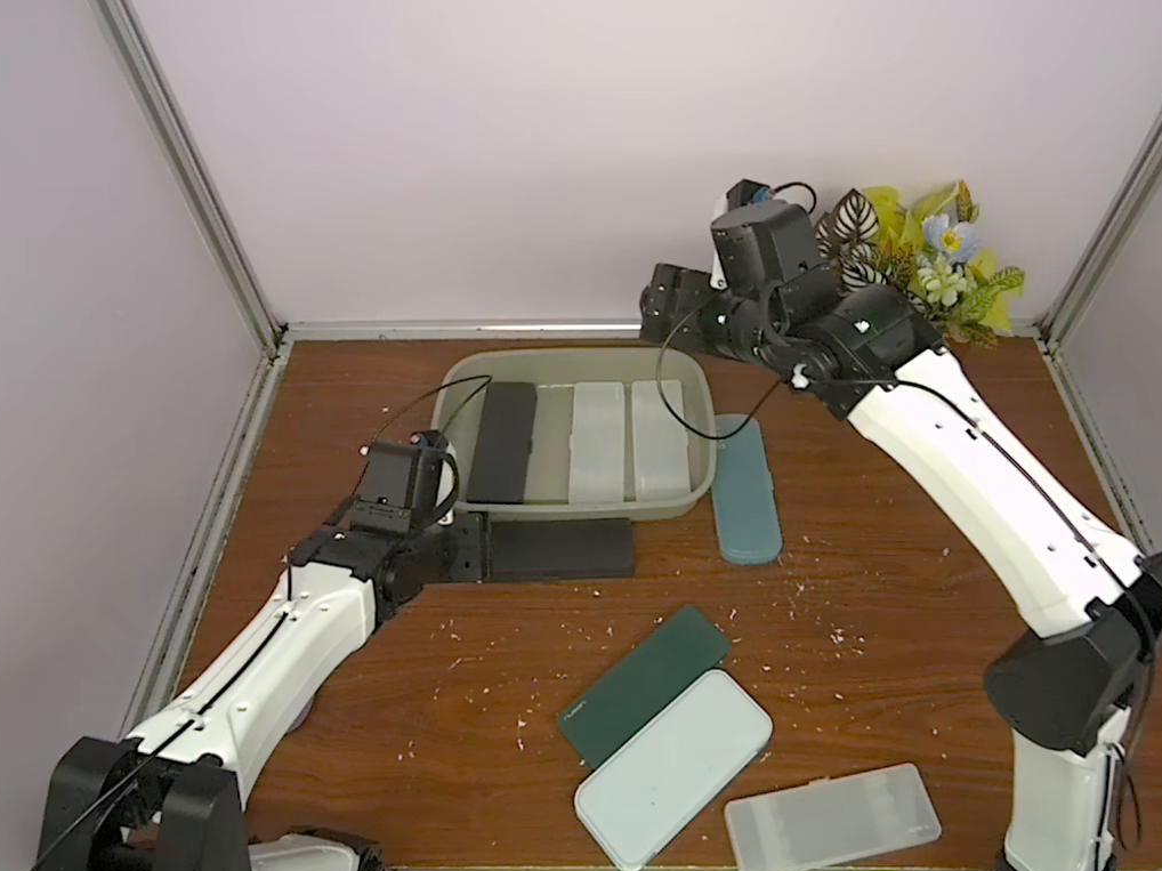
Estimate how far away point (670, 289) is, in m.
0.693
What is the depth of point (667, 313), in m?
0.696
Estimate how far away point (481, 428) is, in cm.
109.9
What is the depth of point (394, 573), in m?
0.621
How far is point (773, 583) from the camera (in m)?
0.971
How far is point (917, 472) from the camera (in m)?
0.526
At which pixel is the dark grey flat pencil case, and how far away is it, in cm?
(595, 546), 99.0 cm
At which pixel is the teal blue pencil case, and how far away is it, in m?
(744, 489), 1.044 m
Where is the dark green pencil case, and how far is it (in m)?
(669, 663), 0.898 m
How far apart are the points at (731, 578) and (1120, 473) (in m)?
0.582
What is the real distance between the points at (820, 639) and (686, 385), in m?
0.376
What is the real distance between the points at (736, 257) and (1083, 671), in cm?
32.7
